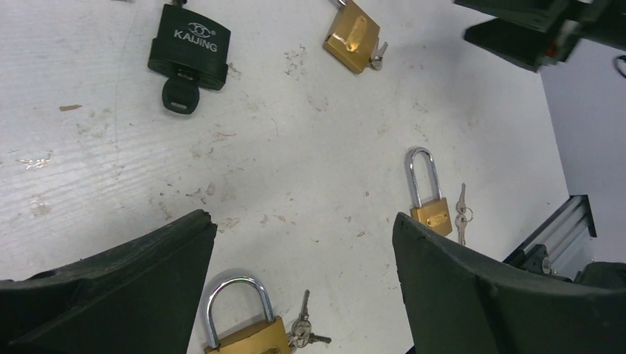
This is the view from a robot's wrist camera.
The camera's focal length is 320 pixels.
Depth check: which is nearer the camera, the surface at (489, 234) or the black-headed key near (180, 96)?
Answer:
the black-headed key near (180, 96)
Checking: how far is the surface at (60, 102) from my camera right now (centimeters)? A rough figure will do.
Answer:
about 22cm
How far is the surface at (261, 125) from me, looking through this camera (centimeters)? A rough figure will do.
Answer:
about 29cm
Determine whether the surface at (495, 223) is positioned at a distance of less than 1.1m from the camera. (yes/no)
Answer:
yes
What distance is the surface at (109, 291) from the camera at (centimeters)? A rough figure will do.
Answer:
about 7cm
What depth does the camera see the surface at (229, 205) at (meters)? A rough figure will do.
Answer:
about 0.27m
